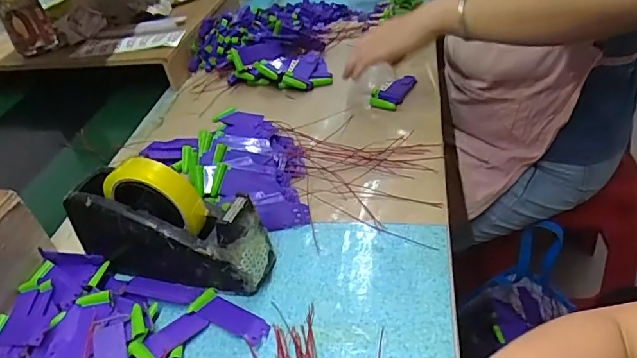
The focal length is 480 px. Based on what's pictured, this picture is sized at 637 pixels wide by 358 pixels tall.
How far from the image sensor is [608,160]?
0.772m

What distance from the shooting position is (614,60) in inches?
26.52

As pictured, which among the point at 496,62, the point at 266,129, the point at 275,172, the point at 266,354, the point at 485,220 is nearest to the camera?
the point at 266,354

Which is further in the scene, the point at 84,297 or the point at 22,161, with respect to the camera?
the point at 22,161

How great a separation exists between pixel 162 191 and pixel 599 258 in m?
1.147

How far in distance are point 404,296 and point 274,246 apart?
0.474 ft

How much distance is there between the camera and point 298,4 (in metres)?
0.966

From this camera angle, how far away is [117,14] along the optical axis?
0.937 m

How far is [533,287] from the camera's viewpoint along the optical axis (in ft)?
2.998

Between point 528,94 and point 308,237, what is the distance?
44.5 cm

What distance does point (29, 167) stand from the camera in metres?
0.990

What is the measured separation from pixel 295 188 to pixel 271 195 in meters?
0.035

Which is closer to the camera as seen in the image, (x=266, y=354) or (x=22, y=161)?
(x=266, y=354)

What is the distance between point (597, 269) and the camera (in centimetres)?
119.1

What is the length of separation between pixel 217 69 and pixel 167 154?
0.838 ft

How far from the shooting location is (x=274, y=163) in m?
0.555

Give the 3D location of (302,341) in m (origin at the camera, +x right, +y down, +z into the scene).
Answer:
(-0.014, 0.135, 0.400)

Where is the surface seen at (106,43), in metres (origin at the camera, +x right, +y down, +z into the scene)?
(-0.367, -0.234, 0.832)

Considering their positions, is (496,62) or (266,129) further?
(496,62)

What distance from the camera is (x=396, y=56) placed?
0.650m

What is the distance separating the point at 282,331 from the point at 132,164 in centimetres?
19.9

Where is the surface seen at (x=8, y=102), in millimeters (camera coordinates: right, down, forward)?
(-580, -142, 898)

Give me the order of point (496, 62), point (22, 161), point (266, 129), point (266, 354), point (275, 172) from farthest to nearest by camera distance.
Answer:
point (22, 161), point (496, 62), point (266, 129), point (275, 172), point (266, 354)
